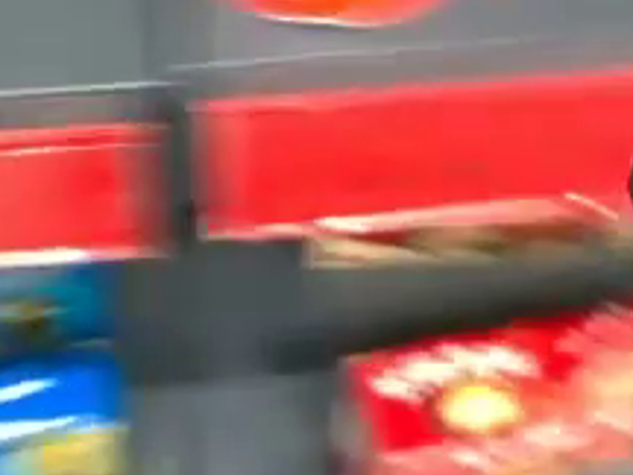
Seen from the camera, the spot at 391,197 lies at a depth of 24.9 cm.
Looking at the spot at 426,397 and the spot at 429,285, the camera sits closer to the spot at 426,397.
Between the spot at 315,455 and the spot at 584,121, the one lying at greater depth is the spot at 315,455.
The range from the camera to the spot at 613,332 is 49.3 cm.
